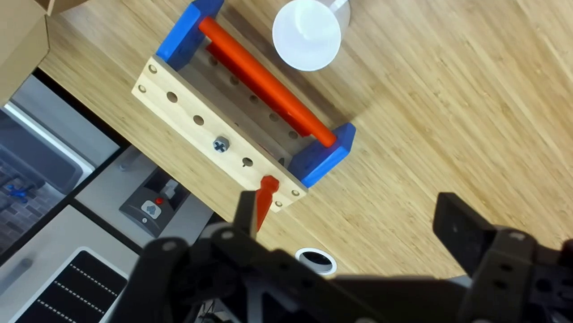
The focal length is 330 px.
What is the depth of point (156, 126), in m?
0.641
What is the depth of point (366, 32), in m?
0.405
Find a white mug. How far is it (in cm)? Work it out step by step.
Position in the image: (311, 20)
Endpoints: (272, 35), (343, 35)
Size in the image = 343 - 272 = 71 px
Real size ≈ 7.5 cm
Depth = focal length * real size / size in the image = 330 * 7.5 / 71 = 34.9 cm
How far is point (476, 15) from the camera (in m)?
0.360
